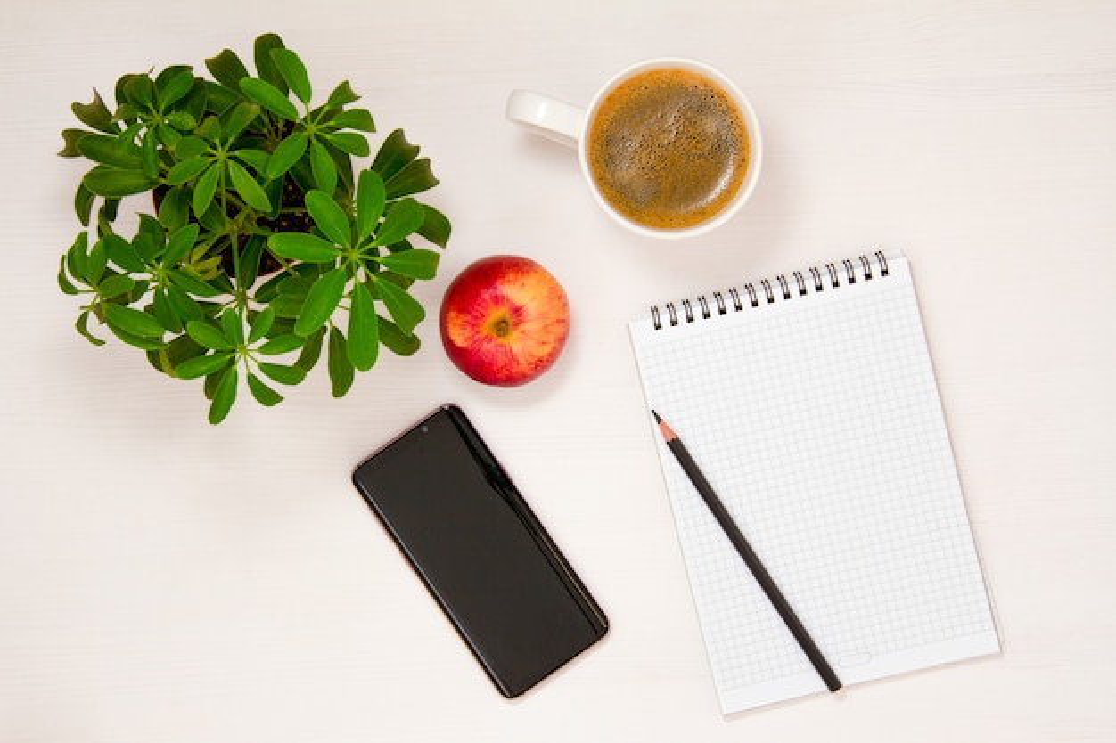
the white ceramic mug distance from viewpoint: 29.2 inches
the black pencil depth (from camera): 31.2 inches
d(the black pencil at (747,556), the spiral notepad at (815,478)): 2.2 inches
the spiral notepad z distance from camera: 31.6 inches
